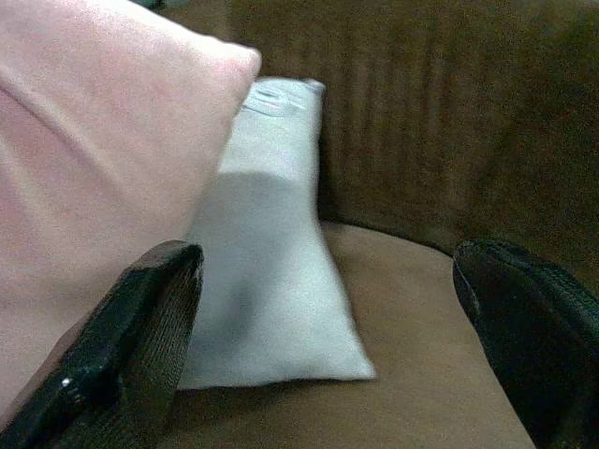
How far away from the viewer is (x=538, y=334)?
0.071 meters

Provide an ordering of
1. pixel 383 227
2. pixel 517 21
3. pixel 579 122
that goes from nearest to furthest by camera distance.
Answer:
pixel 579 122 → pixel 517 21 → pixel 383 227

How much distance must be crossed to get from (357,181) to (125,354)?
559 millimetres

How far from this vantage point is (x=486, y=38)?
48.3cm

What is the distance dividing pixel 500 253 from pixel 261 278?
285mm

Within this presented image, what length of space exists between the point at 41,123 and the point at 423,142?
18.83 inches

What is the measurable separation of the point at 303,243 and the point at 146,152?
229 millimetres

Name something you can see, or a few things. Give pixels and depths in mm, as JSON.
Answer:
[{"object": "curved backrest", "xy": [421, 123], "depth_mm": 533}]

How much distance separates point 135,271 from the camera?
0.076m

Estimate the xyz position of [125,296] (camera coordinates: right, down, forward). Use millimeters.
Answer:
(-31, 14, 69)

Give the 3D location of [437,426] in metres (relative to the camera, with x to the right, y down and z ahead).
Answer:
(0.138, 0.201, 0.370)

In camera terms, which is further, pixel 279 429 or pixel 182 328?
pixel 279 429

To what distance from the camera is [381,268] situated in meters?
0.558

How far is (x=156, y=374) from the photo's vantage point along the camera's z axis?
71mm

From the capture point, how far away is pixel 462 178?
52.0 centimetres

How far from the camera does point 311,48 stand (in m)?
0.575

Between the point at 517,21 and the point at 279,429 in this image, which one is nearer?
the point at 279,429

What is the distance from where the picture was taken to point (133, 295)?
0.069 m
